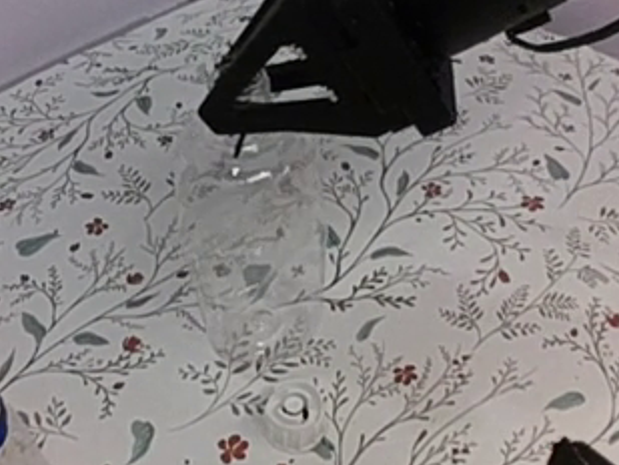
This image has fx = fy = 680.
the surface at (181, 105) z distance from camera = 0.577 m
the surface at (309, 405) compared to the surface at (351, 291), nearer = The surface at (309, 405)
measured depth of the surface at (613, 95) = 0.590 m
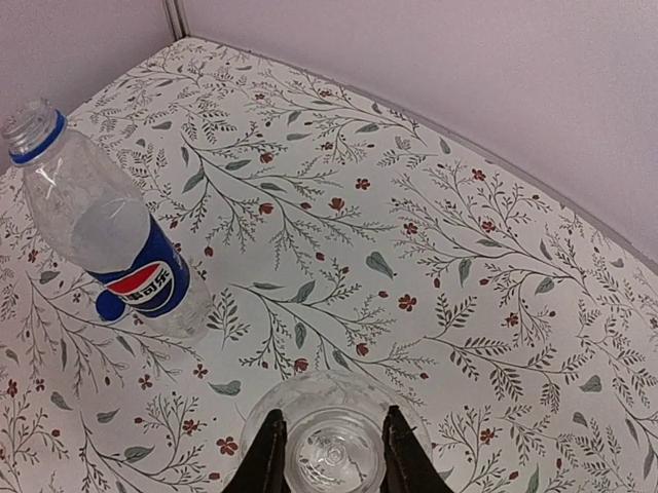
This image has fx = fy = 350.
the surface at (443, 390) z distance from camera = 0.269 m
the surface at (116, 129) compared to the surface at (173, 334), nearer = The surface at (173, 334)
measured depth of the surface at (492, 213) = 0.365 m
